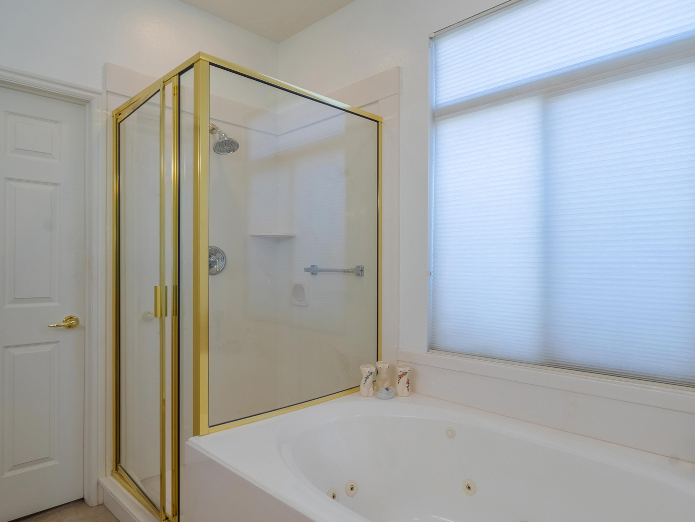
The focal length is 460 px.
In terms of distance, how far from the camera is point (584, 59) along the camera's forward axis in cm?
166

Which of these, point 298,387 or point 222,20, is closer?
point 298,387

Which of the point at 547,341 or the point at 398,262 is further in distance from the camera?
the point at 398,262

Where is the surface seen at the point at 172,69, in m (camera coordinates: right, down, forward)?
(-0.95, -1.06, 2.63)

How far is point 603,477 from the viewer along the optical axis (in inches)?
53.6

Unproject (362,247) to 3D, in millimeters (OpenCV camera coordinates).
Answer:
(81, -63, 2266)

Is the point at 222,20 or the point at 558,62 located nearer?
the point at 558,62

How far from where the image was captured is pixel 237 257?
179cm

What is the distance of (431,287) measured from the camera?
7.06 ft

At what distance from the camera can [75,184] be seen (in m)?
2.37

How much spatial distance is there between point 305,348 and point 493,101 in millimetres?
1366

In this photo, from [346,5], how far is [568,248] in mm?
1849

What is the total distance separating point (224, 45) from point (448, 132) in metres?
1.54

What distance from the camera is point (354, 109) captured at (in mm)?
2234

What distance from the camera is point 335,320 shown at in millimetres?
2196

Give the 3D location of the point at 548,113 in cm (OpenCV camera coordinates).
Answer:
(80, -58, 175)

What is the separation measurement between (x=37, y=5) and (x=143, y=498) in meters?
2.24

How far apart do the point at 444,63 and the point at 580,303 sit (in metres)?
1.26

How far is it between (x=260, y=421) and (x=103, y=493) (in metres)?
1.10

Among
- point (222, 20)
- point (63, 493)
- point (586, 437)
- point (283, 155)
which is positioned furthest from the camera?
point (222, 20)

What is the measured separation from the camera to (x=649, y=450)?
1.44 meters

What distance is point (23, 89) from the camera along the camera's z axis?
7.30 feet

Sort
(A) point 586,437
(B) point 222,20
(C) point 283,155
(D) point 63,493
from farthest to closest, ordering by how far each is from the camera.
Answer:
1. (B) point 222,20
2. (D) point 63,493
3. (C) point 283,155
4. (A) point 586,437
